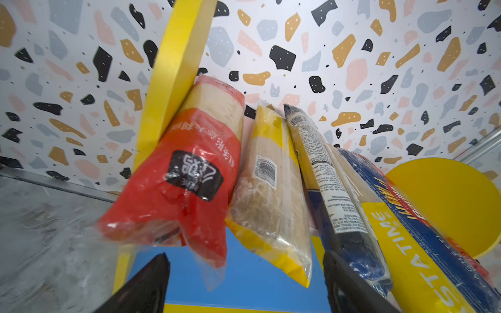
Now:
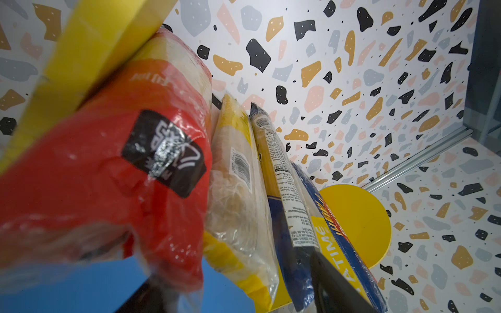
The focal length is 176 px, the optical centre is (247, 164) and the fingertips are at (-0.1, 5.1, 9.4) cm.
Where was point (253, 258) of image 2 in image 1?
[278, 240]
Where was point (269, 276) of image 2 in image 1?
[300, 257]
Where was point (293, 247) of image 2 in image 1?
[336, 233]
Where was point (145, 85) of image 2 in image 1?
[177, 133]
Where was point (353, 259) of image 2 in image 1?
[435, 244]
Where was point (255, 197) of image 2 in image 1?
[280, 192]
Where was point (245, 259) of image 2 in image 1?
[270, 241]
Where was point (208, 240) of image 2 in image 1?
[236, 228]
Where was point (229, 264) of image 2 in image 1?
[258, 246]
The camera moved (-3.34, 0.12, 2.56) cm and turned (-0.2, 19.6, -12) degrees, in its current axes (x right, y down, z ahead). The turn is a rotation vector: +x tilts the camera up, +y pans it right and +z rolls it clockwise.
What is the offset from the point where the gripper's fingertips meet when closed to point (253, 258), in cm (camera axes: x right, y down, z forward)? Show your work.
Same point in image 1: (278, 240)
Lens distortion: small
Corrected for the turn = (278, 240) rotated by (0.2, -19.6, 12) degrees = (201, 239)
Shift in x = 201 - 253 = -52 px
Pixels from centre = 201 - 247 = -46 px
Depth = (focal length * move right - pixels from centre * move ahead) / shift = (176 * (-3.34) - (-46) * 2.56) / (-52) = (-587.84 - (-117.76)) / (-52) = -470.08 / (-52) = 9.0 cm
Right of the camera ≈ 0.3 cm
Down from the camera ≈ 4.5 cm
Offset = (right, down, depth) - fingertips = (0.3, 4.5, 9.0) - (-0.1, 5.1, 9.4) = (0.4, -0.6, -0.4) cm
Would closing now pinch that exact spot? yes
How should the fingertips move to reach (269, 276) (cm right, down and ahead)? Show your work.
Same point in image 1: (300, 257)
Lens distortion: small
Corrected for the turn = (300, 257) rotated by (0.2, -19.6, 12) degrees = (219, 257)
Shift in x = 219 - 269 = -50 px
Pixels from centre = 219 - 247 = -28 px
Depth = (focal length * move right - pixels from centre * move ahead) / shift = (176 * (-3.34) - (-28) * 2.56) / (-50) = (-587.84 - (-71.68)) / (-50) = -516.16 / (-50) = 10.3 cm
Right of the camera ≈ 1.3 cm
Down from the camera ≈ 6.1 cm
Offset = (right, down, depth) - fingertips = (1.3, 6.1, 10.3) - (-0.1, 5.1, 9.4) = (1.4, 1.0, 0.9) cm
Would closing now pinch that exact spot? maybe
